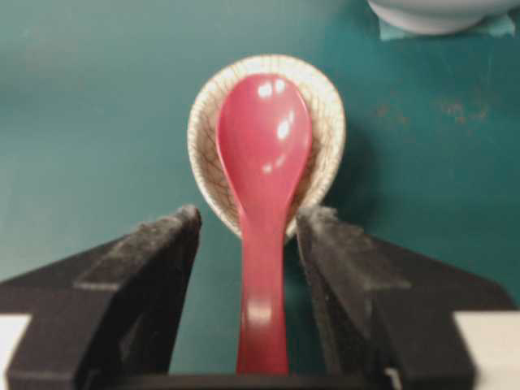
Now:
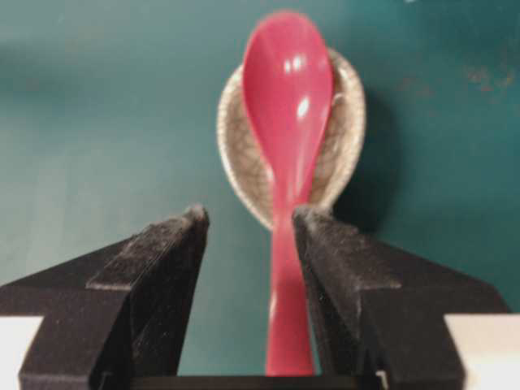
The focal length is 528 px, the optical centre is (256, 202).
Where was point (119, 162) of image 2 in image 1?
[73, 172]
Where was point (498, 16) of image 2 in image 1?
[470, 58]
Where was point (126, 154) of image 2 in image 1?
[82, 164]
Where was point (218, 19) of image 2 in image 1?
[194, 42]
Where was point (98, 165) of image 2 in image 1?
[50, 173]
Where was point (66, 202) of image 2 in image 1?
[8, 210]
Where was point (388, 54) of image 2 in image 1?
[364, 85]
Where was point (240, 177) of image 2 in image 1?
[210, 184]
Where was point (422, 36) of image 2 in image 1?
[398, 70]
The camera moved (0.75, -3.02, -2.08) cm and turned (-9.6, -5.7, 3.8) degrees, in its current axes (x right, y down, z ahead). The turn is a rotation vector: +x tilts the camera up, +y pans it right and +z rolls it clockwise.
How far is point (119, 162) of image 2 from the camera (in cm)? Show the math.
Same point in image 1: (73, 172)
Lens distortion: small
Without the rotation = (73, 172) rotated by (9.6, 5.7, -3.8) degrees = (122, 94)
Shift in y = 94 - 162 = -68 px
Pixels from centre = 94 - 202 = -108 px
Depth = (focal length · move down - pixels from centre · move ahead) / shift = (528 · (-3.02) - (-108) · (-2.08)) / (-68) = (-1594.56 - 224.64) / (-68) = -1819.2 / (-68) = 26.8 cm
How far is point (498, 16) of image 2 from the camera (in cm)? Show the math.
Same point in image 1: (470, 58)
Lens distortion: small
Without the rotation = (470, 58) rotated by (9.6, 5.7, -3.8) degrees = (537, -70)
Shift in y = -70 - 16 = -86 px
Pixels from centre = -70 - 202 = -272 px
Depth = (focal length · move down - pixels from centre · move ahead) / shift = (528 · (-3.02) - (-272) · (-2.08)) / (-86) = (-1594.56 - 565.76) / (-86) = -2160.32 / (-86) = 25.1 cm
